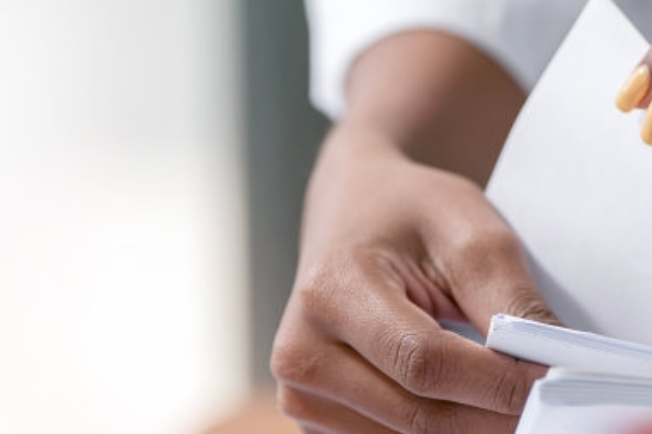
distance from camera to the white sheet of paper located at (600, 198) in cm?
48.8 cm
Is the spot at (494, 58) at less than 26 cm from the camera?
no
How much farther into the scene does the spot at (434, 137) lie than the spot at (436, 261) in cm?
9.4 cm
